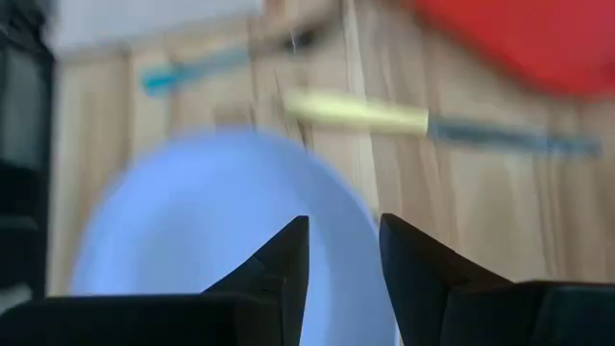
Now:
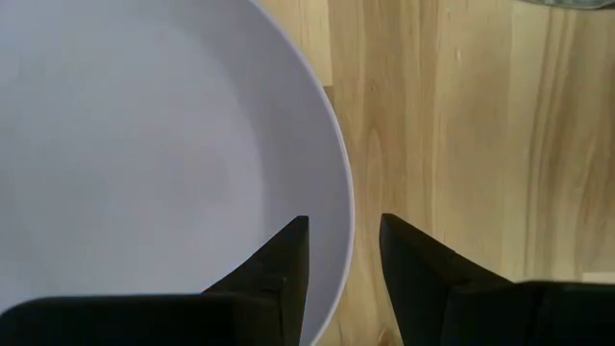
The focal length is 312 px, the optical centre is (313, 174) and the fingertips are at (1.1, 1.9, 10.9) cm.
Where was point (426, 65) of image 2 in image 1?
[447, 200]
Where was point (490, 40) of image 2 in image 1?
[492, 181]
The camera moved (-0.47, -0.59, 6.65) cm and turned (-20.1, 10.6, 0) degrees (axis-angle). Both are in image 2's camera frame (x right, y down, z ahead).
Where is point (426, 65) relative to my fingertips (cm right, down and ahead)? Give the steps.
Same point in image 1: (447, 200)
Lens distortion: small
Without the rotation = (447, 200) rotated by (20.1, -10.6, 0) degrees = (386, 90)
Shift in x = 386 - 426 = -40 px
Pixels from centre = 386 - 313 = 73 px
Depth = (focal length * move right - pixels from centre * move ahead) / shift = (312 * (-0.47) - 73 * 6.65) / (-40) = (-146.64 - 485.45) / (-40) = -632.09 / (-40) = 15.8 cm
Right of the camera = (x - centre x) * depth / focal length = (426 - 313) * 15.8 / 312 = 5.7 cm
Down from the camera = (y - centre y) * depth / focal length = (65 - 174) * 15.8 / 312 = -5.5 cm
Offset = (right, down, depth) - fingertips = (5.7, -5.5, 15.8) - (1.1, 1.9, 10.9) = (4.6, -7.4, 4.9) cm
If I closed now, would that point be between the fingertips? no
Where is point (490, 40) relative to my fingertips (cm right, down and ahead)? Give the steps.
Same point in image 1: (492, 181)
Lens distortion: small
Without the rotation = (492, 181) rotated by (20.1, -10.6, 0) degrees = (429, 72)
Shift in x = 429 - 490 = -61 px
Pixels from centre = 429 - 313 = 116 px
Depth = (focal length * move right - pixels from centre * move ahead) / shift = (312 * (-0.47) - 116 * 6.65) / (-61) = (-146.64 - 771.4) / (-61) = -918.04 / (-61) = 15.0 cm
Right of the camera = (x - centre x) * depth / focal length = (490 - 313) * 15.0 / 312 = 8.5 cm
Down from the camera = (y - centre y) * depth / focal length = (40 - 174) * 15.0 / 312 = -6.4 cm
Offset = (right, down, depth) - fingertips = (8.5, -6.4, 15.0) - (1.1, 1.9, 10.9) = (7.4, -8.3, 4.1) cm
If I closed now, would that point be between the fingertips? no
